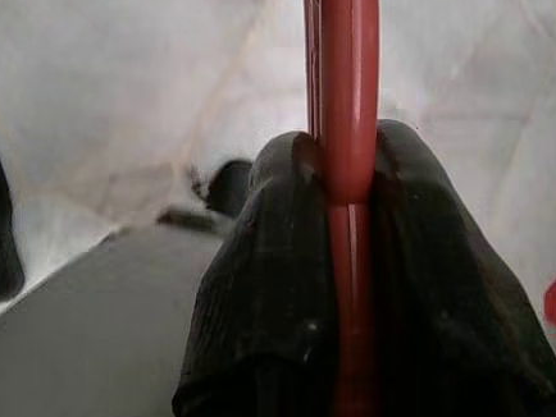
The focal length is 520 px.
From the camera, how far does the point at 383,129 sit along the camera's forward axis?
0.084 meters

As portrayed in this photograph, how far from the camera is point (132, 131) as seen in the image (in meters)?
0.598

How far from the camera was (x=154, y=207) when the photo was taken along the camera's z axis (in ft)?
2.020

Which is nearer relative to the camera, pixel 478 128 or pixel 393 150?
pixel 393 150

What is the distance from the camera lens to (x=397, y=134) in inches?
3.27

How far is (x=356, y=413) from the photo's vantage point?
0.067 meters

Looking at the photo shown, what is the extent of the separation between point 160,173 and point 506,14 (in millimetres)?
475

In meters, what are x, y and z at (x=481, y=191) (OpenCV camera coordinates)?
(0.263, -0.023, 0.671)

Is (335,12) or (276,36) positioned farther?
(276,36)

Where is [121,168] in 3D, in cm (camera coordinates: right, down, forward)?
(-18.5, -4.8, 60.4)

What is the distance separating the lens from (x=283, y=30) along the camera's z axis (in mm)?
601

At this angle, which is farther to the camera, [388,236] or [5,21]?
[5,21]

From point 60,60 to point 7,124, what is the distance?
0.314ft

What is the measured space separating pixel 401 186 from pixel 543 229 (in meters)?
0.712

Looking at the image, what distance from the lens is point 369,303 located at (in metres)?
0.068

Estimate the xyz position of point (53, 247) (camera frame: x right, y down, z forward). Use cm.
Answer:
(-26.7, 4.6, 61.2)

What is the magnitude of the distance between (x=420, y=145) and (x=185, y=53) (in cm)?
55.0

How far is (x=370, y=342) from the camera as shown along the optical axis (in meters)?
0.068

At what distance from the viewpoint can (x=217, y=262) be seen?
0.065 m

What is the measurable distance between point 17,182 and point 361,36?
0.612m

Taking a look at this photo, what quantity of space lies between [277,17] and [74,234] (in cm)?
35.2
